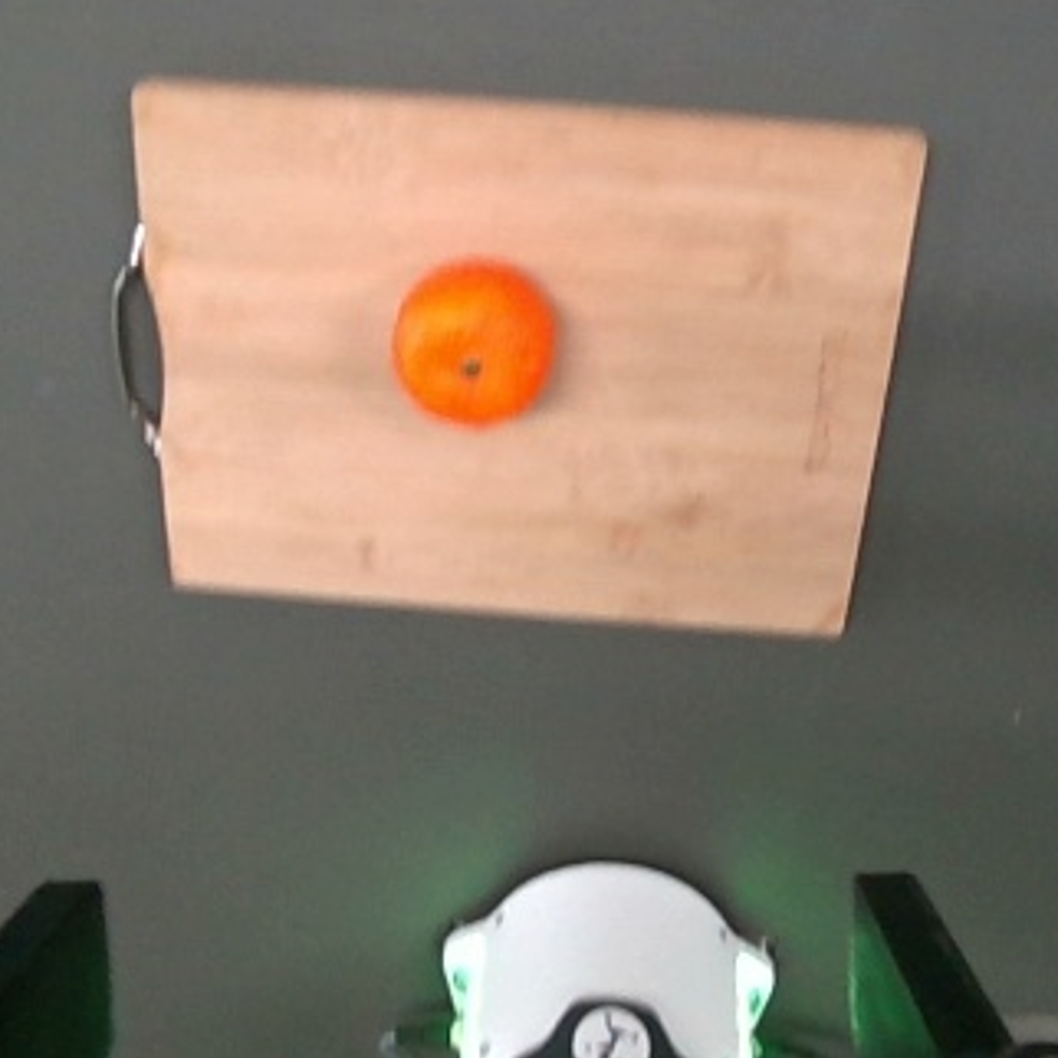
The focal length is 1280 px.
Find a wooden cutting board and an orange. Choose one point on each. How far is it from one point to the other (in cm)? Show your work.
Wooden cutting board: pixel (721, 257), depth ≈ 54.4 cm
Orange: pixel (478, 317), depth ≈ 50.8 cm
Difference in the image plane ≈ 10.5 cm
Depth difference = 54.4 - 50.8 = 3.6 cm
Distance = sqrt(difference in the image plane^2 + depth difference^2) = sqrt(10.5^2 + 3.6^2) = 11.1 cm
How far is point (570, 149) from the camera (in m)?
0.529
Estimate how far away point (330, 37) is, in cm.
52.5
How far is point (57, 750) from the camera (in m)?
0.680
